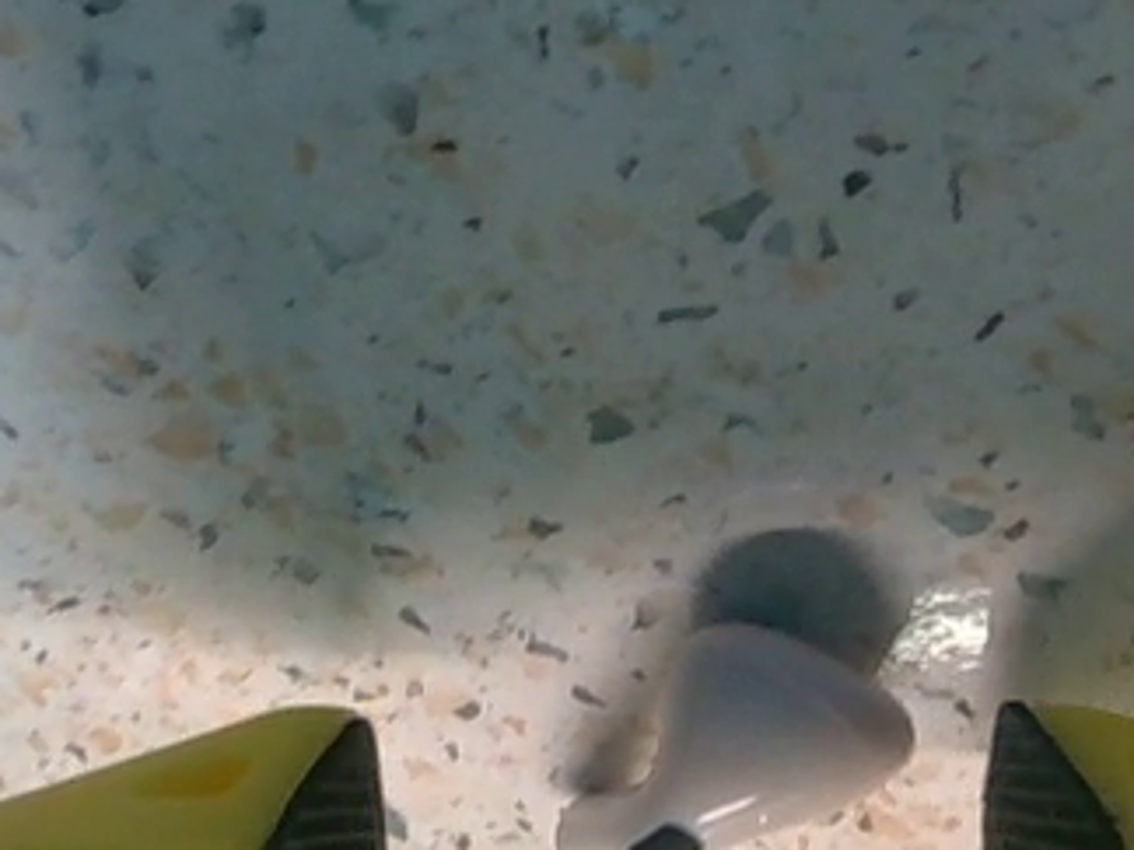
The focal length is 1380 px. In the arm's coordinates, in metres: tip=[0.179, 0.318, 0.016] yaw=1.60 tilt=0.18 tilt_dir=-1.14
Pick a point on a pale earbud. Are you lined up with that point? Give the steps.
Pale earbud: at (747, 736)
Going straight down, the gripper lands at: (683, 774)
Gap right in the image ≈ 0.004 m
Gap up in the image ≈ 0.008 m
Image right, in the arm's axes = (cos(yaw), sin(yaw)) = (cos(1.60), sin(1.60)) = (-0.029, 1.000)
Image up, in the arm's axes = (-sin(yaw), cos(yaw)) = (-1.000, -0.029)
Move = gap right · image right + gap up · image up = 0.004 · (-0.029, 1.000) + 0.008 · (-1.000, -0.029) = (-0.008, 0.004) m
New position = tip + move = (0.179, 0.318) + (-0.008, 0.004) = (0.171, 0.322) m
Length of the move = √((-0.008)² + 0.004²) = 0.009 m
Lined up (within 0.02 m)? 0.009 < 0.02, so yes
